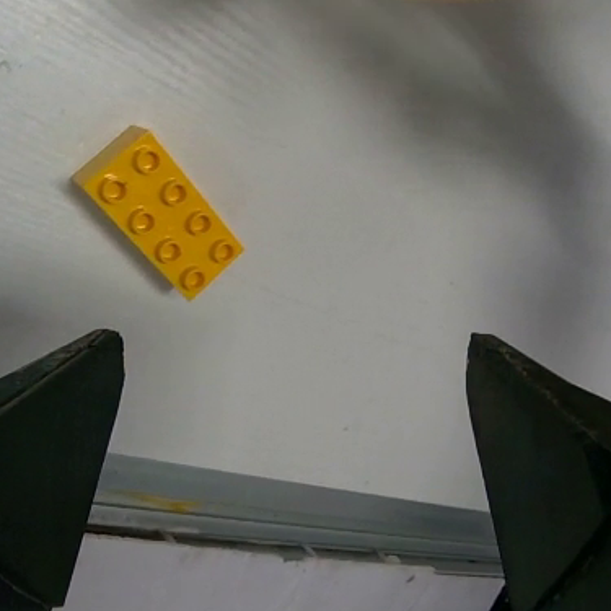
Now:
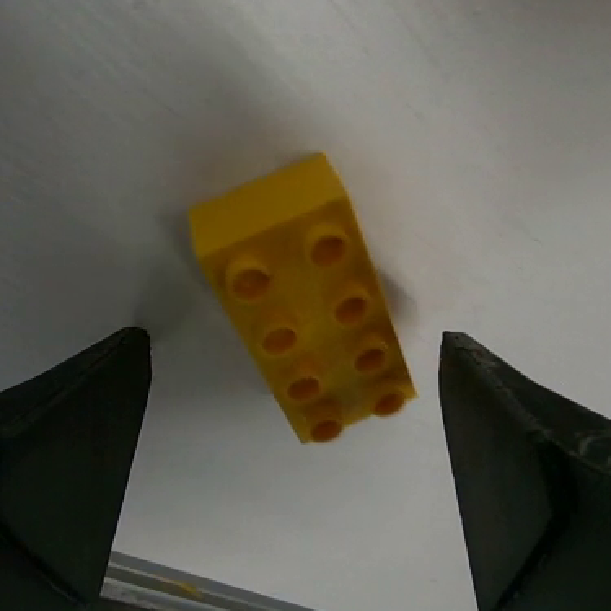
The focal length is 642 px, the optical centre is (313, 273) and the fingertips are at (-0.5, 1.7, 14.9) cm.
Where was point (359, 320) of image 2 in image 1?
[185, 201]
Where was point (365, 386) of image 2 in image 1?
[207, 243]
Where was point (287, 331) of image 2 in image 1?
[146, 215]
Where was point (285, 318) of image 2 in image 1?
[143, 208]
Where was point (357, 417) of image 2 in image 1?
[211, 266]
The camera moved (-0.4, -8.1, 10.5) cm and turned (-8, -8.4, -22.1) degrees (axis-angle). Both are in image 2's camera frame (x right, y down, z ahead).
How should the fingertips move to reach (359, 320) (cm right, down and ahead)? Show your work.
In image 1: (185, 201)
Lens distortion: small
Corrected for the turn = (185, 201) rotated by (8, 8.4, 22.1) degrees = (330, 86)
Parallax in y = 86 - 320 = -234 px
Pixels from centre = 86 - 273 = -187 px
Depth = (focal length * move down - pixels from centre * move ahead) / parallax = (642 * (-8.1) - (-187) * 10.5) / (-234) = (-5200.2 - (-1963.5)) / (-234) = -3236.7 / (-234) = 13.8 cm
Right of the camera = (x - centre x) * depth / focal length = (359 - 313) * 13.8 / 642 = 1.0 cm
Down from the camera = (y - centre y) * depth / focal length = (320 - 273) * 13.8 / 642 = 1.0 cm
From the fingertips = (right, down, depth) - fingertips = (1.0, 1.0, 13.8) - (-0.5, 1.7, 14.9) = (1.5, -0.7, -1.1) cm
Would the fingertips close on that exact spot? maybe
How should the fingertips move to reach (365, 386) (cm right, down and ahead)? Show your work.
In image 1: (207, 243)
Lens distortion: small
Corrected for the turn = (207, 243) rotated by (8, 8.4, 22.1) degrees = (335, 135)
Parallax in y = 135 - 386 = -251 px
Pixels from centre = 135 - 273 = -138 px
Depth = (focal length * move down - pixels from centre * move ahead) / parallax = (642 * (-8.1) - (-138) * 10.5) / (-251) = (-5200.2 - (-1449)) / (-251) = -3751.2 / (-251) = 14.9 cm
Right of the camera = (x - centre x) * depth / focal length = (365 - 313) * 14.9 / 642 = 1.2 cm
Down from the camera = (y - centre y) * depth / focal length = (386 - 273) * 14.9 / 642 = 2.6 cm
From the fingertips = (right, down, depth) - fingertips = (1.2, 2.6, 14.9) - (-0.5, 1.7, 14.9) = (1.7, 0.9, 0.0) cm
Would the fingertips close on that exact spot? yes
